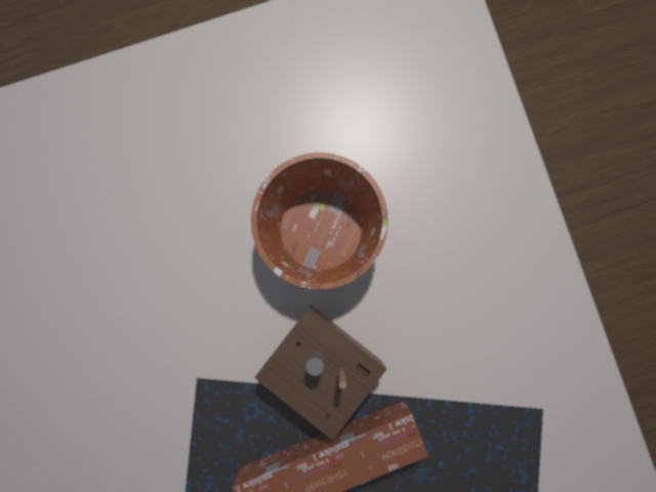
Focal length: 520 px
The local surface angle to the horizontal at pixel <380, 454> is 0°.
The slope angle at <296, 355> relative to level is 0°.
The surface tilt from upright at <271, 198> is 9°.
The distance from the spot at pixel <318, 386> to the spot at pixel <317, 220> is 0.163 meters.
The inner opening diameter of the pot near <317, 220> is 0.107 meters.
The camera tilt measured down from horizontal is 87°.
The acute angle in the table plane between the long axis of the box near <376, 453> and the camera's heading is 70°.
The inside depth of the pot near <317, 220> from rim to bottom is 0.084 meters.
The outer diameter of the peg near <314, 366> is 0.014 meters.
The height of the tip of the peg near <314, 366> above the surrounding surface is 0.040 meters.
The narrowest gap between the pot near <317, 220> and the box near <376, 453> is 0.135 meters.
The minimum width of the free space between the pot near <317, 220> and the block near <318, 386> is 0.022 meters.
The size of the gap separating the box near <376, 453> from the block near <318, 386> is 0.006 meters.
